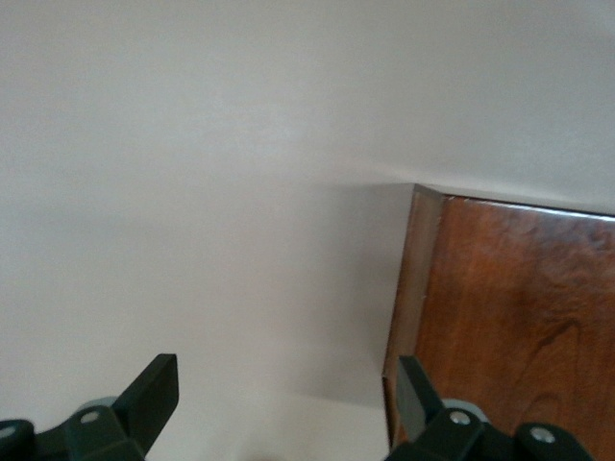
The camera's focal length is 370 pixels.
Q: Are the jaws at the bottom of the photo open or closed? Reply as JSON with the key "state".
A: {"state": "open"}
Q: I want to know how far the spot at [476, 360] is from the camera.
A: 41.3 centimeters.
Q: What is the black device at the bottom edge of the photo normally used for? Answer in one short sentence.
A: It is used for gripping and holding objects.
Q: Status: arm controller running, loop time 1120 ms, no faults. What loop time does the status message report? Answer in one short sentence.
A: The reported loop time is 1120 ms.
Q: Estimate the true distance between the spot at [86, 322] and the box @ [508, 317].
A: 72.6 centimeters.
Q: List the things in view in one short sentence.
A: There is a brown wooden box-like object, two black gripper fingers and a plain pale surface.
